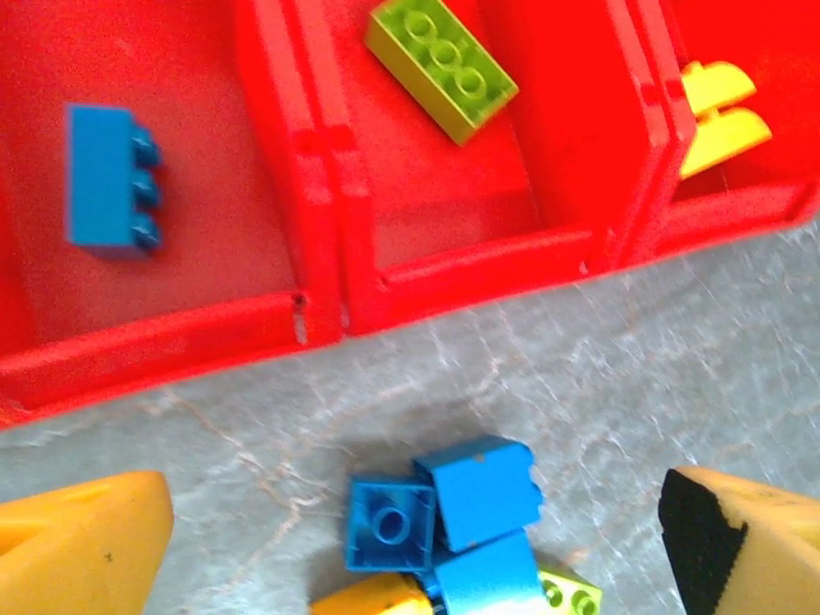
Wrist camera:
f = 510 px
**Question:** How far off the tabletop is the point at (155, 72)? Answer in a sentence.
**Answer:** It's 0.0 cm up.

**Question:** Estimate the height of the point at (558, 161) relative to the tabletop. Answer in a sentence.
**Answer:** Its height is 2.8 cm.

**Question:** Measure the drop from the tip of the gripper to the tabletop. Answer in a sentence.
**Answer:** The tips are 12.4 cm up.

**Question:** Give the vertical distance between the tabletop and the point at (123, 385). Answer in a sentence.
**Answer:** Its height is 3.3 cm.

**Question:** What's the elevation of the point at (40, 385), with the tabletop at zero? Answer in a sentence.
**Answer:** Its height is 4.0 cm.

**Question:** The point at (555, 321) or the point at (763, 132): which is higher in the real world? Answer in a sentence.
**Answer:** It's the point at (763, 132).

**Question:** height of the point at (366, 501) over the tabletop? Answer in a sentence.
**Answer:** Its height is 1.5 cm.

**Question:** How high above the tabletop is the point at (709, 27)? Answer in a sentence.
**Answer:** Its height is 2.0 cm.

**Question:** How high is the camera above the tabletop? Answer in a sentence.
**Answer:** The camera is at 21.8 cm.

